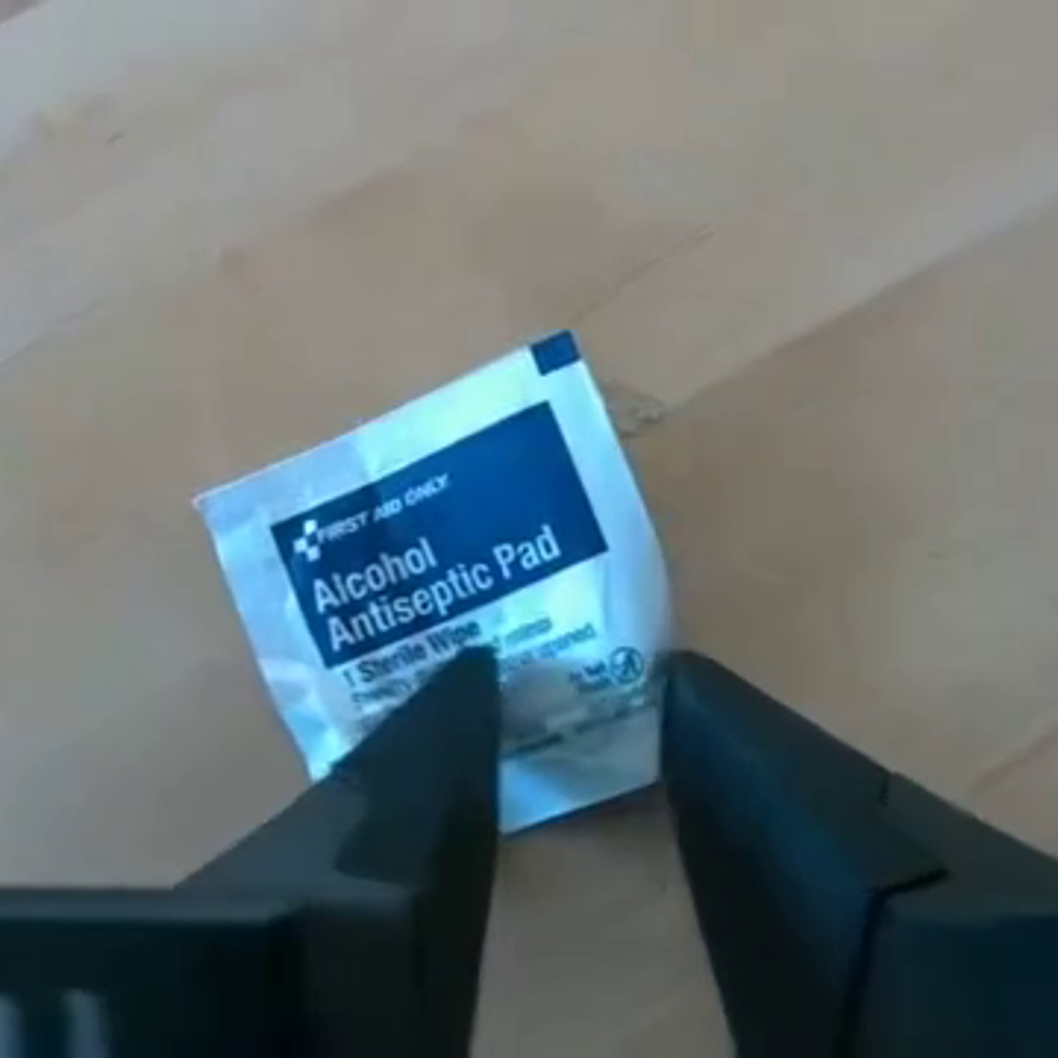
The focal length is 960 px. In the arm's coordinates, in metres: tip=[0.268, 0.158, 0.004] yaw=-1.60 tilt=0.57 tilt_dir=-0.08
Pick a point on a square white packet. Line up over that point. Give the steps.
Square white packet: at (442, 589)
Spot straight below the gripper: (597, 705)
Error right in the picture ≈ -0.017 m
Error up in the picture ≈ 0.013 m
Picture right, in the arm's axes = (cos(yaw), sin(yaw)) = (cos(-1.60), sin(-1.60)) = (-0.029, -1.000)
Picture up, in the arm's axes = (-sin(yaw), cos(yaw)) = (1.000, -0.029)
Move = error right · picture right + error up · picture up = -0.017 · (-0.029, -1.000) + 0.013 · (1.000, -0.029) = (0.013, 0.017) m
Goal = tip + move = (0.268, 0.158) + (0.013, 0.017) = (0.281, 0.175) m
Distance to move = √(0.013² + 0.017²) = 0.021 m
Lined up already (within 0.02 m)? 0.021 ≥ 0.02, so no
